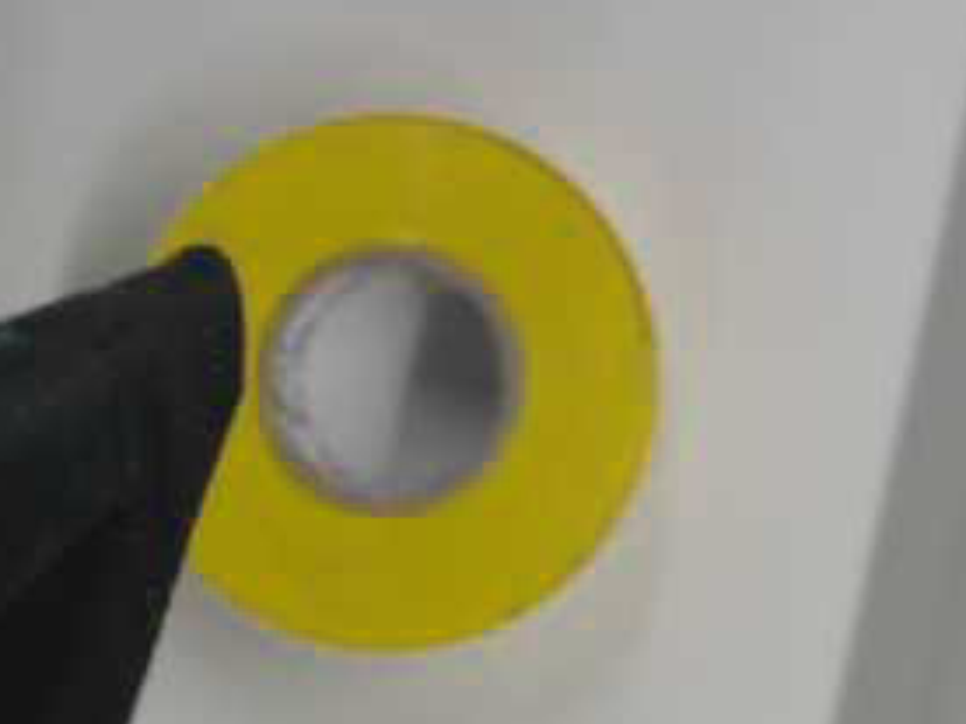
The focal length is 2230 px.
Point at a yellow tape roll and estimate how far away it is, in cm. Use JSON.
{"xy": [344, 571], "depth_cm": 30.5}
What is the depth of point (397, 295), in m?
0.326
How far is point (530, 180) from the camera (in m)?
0.308
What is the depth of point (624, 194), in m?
0.330
